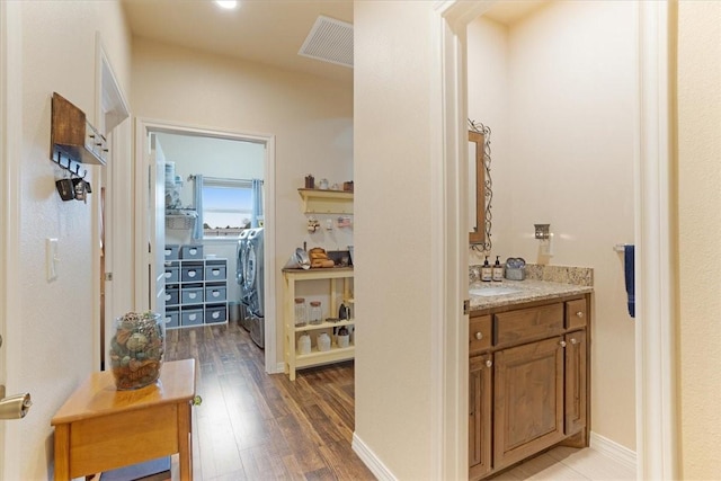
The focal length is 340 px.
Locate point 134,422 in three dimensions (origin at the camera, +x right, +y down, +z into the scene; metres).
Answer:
(-0.76, 0.61, 1.12)

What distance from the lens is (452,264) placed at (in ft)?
4.35

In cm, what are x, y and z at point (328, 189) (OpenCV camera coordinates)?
(-31, -50, 328)

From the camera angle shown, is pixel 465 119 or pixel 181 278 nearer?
pixel 465 119

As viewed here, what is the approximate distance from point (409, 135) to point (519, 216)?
1.30m

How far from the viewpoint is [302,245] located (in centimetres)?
324

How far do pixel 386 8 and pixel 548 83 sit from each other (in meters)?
1.26

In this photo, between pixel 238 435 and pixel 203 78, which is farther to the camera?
pixel 203 78

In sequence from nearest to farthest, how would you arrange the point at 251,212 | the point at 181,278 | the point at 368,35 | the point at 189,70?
the point at 368,35 → the point at 189,70 → the point at 181,278 → the point at 251,212

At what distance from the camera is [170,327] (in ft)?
15.4

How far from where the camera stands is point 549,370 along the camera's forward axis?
69.9 inches

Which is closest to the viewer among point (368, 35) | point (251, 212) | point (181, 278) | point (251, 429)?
point (368, 35)

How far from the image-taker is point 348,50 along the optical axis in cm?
285

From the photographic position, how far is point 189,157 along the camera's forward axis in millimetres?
5121

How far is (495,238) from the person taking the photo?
2406 millimetres

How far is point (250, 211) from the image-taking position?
18.6 ft

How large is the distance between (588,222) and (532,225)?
0.36 metres

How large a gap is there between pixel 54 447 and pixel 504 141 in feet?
9.14

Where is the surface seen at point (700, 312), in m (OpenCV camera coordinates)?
(0.65, 0.14, 0.64)

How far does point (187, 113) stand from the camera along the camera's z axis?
2795mm

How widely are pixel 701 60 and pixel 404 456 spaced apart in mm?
1658

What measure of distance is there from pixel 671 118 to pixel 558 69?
6.06ft

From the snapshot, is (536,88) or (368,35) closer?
(368,35)
